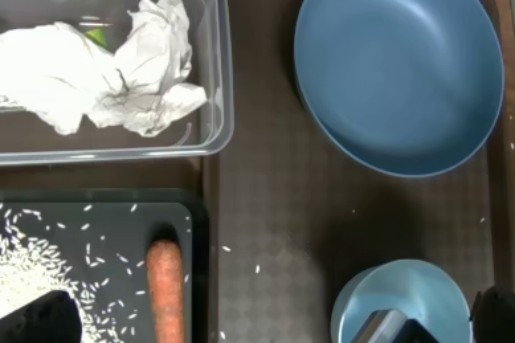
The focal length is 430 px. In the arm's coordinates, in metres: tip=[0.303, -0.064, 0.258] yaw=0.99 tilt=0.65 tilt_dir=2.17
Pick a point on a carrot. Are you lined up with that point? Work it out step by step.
Carrot: pixel (162, 257)
Where the gripper would land if lowered vertically: (180, 246)
Gap right in the picture ≈ -0.014 m
Gap up in the picture ≈ -0.008 m
Picture right, in the arm's axes = (cos(yaw), sin(yaw)) = (cos(0.99), sin(0.99)) = (0.549, 0.836)
Picture up, in the arm's axes = (-sin(yaw), cos(yaw)) = (-0.836, 0.549)
Move = gap right * picture right + gap up * picture up = -0.014 * (0.549, 0.836) + (-0.008) * (-0.836, 0.549) = (-0.001, -0.016) m
New position = tip + move = (0.303, -0.064) + (-0.001, -0.016) = (0.302, -0.080) m
Length of the move = sqrt((-0.001)^2 + (-0.016)^2) = 0.016 m
Lined up (within 0.02 m)? 0.016 < 0.02, so yes
